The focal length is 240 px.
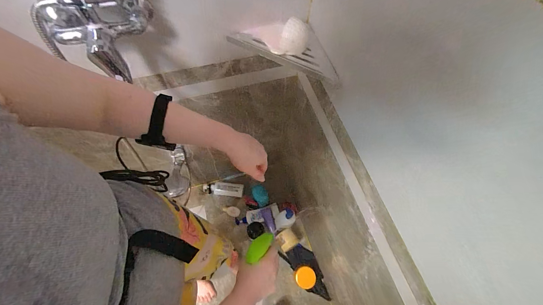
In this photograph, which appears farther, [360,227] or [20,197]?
[360,227]

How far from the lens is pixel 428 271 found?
452mm

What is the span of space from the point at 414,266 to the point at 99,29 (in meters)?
0.783

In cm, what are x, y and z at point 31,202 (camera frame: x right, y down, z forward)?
(-18.4, 3.9, 18.3)

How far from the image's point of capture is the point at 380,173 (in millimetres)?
556

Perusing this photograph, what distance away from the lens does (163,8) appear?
53.5cm

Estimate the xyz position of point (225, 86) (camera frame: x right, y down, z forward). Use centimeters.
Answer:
(-15.7, -22.4, 80.8)

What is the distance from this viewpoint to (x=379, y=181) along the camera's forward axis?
0.556m

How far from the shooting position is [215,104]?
0.858 m

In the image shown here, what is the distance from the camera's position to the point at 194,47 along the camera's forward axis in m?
0.632

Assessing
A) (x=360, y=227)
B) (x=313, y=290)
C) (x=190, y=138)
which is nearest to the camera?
(x=190, y=138)

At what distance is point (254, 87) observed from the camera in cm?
86.5

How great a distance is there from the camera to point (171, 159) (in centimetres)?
106.5

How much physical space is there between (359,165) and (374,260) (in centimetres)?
27.2

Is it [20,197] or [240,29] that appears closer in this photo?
[20,197]

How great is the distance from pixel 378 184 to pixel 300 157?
62.4 cm

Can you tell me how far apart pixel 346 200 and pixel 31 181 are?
698 millimetres

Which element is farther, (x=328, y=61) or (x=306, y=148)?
(x=306, y=148)

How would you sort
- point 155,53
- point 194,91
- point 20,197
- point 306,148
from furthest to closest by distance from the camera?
point 306,148 → point 194,91 → point 155,53 → point 20,197

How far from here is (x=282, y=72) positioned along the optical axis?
82.3 centimetres

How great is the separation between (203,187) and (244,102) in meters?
0.765

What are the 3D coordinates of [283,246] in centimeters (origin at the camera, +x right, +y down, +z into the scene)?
(6.8, 51.7, 130.3)

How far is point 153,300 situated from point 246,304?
168 millimetres
